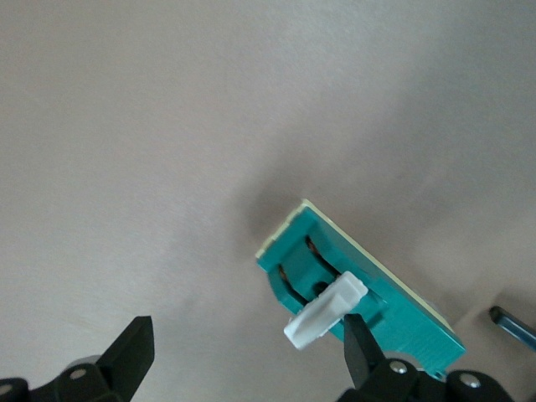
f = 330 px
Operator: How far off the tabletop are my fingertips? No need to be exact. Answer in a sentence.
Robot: I'd estimate 0.05m.
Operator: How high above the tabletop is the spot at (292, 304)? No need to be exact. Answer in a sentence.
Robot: It's 0.05m up.
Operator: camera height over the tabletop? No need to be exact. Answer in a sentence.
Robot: It's 0.20m up.
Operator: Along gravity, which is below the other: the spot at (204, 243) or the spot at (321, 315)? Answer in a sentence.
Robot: The spot at (204, 243) is lower.
